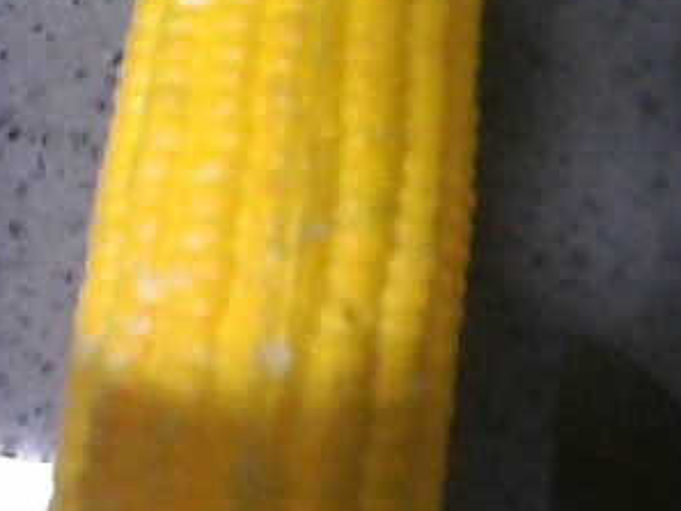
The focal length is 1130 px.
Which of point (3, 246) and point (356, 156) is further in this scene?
point (3, 246)

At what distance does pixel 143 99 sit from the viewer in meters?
0.14

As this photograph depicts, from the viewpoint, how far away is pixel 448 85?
5.59 inches

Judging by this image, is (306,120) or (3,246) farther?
(3,246)

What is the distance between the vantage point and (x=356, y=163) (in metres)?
0.13

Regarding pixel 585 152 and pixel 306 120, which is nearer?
pixel 306 120

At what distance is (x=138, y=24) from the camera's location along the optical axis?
0.14m

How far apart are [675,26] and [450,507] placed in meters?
0.08

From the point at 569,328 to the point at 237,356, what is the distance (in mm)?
60

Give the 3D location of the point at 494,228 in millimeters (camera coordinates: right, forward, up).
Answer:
(23, 172, 4)

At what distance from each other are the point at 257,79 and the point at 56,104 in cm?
6.5

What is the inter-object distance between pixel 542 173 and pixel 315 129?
5.1 cm

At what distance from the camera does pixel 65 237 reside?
0.18 metres

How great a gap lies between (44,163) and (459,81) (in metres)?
0.08

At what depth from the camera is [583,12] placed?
17.2cm

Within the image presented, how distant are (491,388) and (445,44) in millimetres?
54

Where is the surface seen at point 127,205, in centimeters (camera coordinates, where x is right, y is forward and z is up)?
(-2.6, 13.7, 0.6)

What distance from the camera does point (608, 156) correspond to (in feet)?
0.56

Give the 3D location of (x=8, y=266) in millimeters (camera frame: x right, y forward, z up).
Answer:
(-55, 184, -2)

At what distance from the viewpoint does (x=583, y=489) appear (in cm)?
11.5

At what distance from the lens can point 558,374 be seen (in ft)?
0.55
